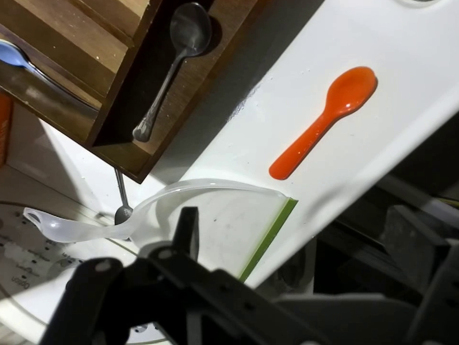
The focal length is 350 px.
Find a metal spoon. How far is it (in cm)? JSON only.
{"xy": [122, 209], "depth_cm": 51.3}
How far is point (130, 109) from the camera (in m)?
0.399
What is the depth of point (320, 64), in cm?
32.5
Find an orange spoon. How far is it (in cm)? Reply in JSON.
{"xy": [354, 85], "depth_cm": 32.0}
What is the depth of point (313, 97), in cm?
34.4
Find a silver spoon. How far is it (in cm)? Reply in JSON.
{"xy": [190, 22], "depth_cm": 30.6}
